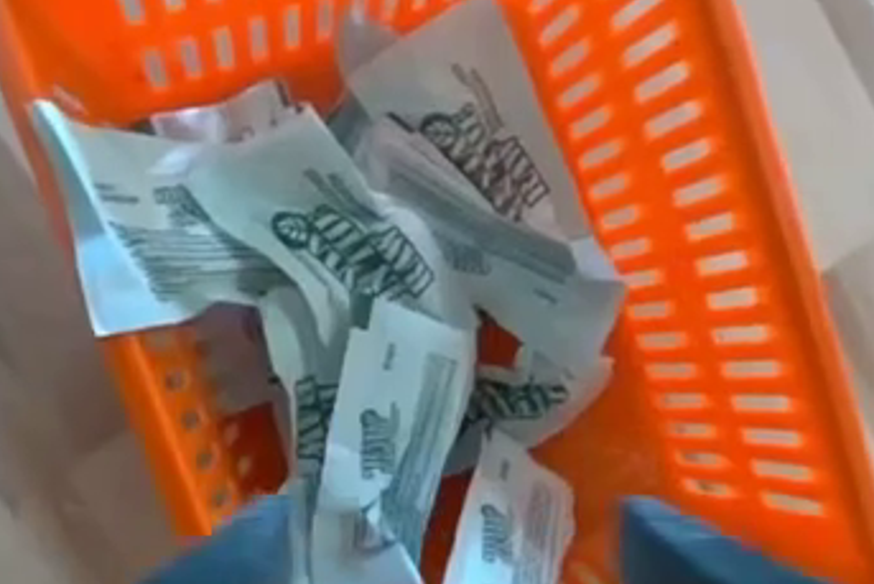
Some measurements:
Which edge of the photo, left or right, is the orange basket at (138,16) nearer to?
1) left 2) right
1
To blur out the part of the orange basket at (138,16) for privacy, which half of the image can stay sharp, left or right?
1) left 2) right
2
